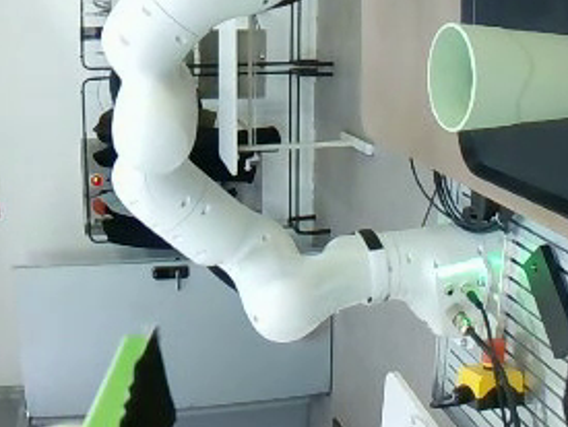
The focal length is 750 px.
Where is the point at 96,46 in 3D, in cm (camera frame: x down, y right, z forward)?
(-97.8, -113.0, 423.0)

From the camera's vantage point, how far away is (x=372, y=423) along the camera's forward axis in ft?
13.363

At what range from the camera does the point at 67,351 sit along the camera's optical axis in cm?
428.5

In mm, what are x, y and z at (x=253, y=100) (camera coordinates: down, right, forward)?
(-670, -186, 4341)

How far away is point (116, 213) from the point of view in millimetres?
4258

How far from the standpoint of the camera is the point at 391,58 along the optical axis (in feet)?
3.710

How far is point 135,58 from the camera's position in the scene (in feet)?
2.800

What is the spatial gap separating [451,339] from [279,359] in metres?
3.477

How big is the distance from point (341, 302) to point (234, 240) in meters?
0.214

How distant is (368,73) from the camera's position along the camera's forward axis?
4.044ft

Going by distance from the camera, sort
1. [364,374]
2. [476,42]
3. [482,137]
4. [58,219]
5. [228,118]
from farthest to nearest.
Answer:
[58,219], [364,374], [228,118], [482,137], [476,42]

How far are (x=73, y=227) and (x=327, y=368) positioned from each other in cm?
183.2

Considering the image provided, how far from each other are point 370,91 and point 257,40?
123.68 inches

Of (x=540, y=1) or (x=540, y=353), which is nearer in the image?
(x=540, y=1)

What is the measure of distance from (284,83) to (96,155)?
119.7cm

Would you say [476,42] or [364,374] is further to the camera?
[364,374]

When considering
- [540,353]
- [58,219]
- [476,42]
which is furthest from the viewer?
[58,219]

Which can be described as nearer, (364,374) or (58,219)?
(364,374)

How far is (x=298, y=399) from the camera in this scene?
188.09 inches

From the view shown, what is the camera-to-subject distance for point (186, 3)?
0.829 m

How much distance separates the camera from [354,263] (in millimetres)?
1109

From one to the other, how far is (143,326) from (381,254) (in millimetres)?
3418

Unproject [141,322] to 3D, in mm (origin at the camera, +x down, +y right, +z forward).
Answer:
(660, -848, 4327)
